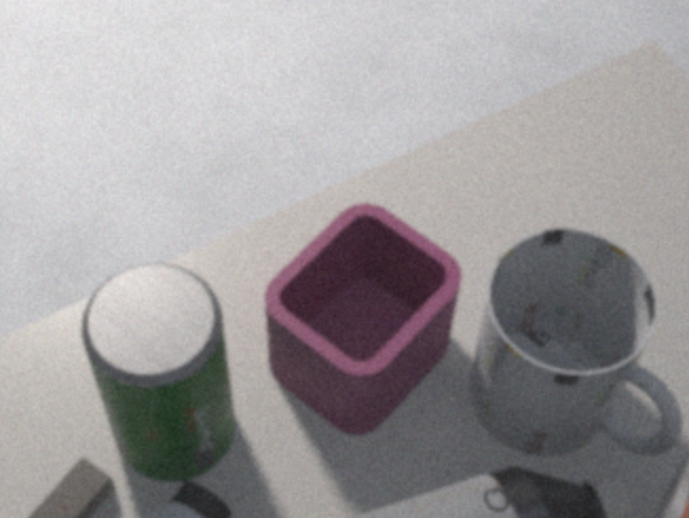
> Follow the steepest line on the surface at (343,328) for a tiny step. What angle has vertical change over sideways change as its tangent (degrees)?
0
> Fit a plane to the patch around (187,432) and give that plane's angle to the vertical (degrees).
0
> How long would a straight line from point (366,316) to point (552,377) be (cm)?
14.6
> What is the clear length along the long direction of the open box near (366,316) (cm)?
7.4
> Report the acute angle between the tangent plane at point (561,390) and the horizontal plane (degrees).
89
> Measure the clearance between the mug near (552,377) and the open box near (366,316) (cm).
1.5
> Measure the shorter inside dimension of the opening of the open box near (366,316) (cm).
6.1
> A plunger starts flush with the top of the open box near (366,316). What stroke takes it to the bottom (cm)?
6.5
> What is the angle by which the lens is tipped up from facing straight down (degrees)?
32
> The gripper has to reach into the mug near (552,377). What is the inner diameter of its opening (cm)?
7.9
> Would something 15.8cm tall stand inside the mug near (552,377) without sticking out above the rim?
No
